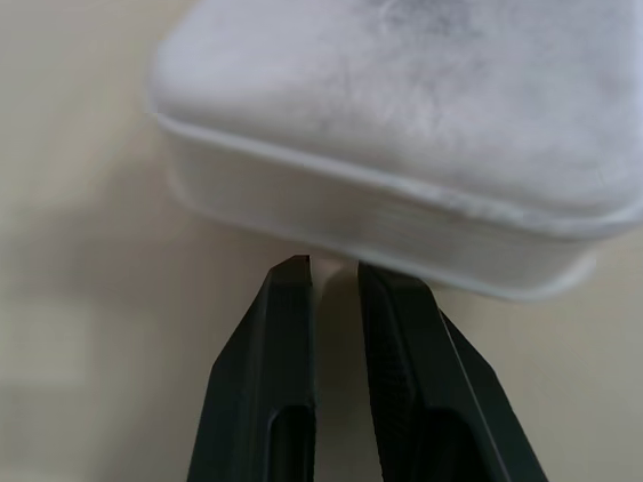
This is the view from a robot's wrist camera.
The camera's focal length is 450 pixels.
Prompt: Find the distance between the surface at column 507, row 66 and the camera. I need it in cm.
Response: around 6.9 centimeters

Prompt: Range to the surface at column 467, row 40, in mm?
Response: around 72 millimeters

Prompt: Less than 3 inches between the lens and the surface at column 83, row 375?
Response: nope

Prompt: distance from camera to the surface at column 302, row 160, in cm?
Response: around 6.4 centimeters

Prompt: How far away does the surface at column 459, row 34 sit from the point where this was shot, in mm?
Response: around 73 millimeters

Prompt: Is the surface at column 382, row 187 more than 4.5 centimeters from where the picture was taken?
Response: yep

